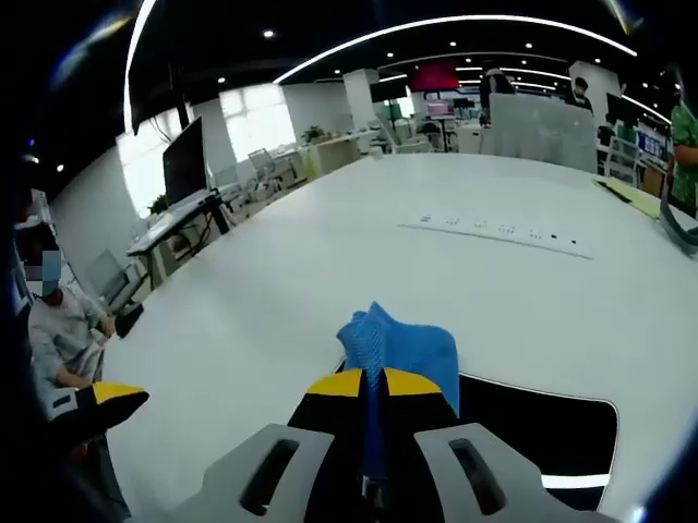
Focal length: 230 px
Prompt: Estimate how far from the lens point (305, 353) is.
[1] 0.392 m [2] 0.189 m [3] 0.091 m
Response: 2

Prompt: Which is the more distant of point (288, 232) and point (394, 156)?
[1] point (394, 156) [2] point (288, 232)
Response: 1

Prompt: Quick sanity check: point (202, 209) more than 0.9 m out from the camera?
[1] Yes [2] No
Response: 2

Prompt: Quick one: depth of point (500, 182)?
[1] 0.881 m [2] 0.430 m [3] 0.301 m [4] 0.616 m
Response: 2

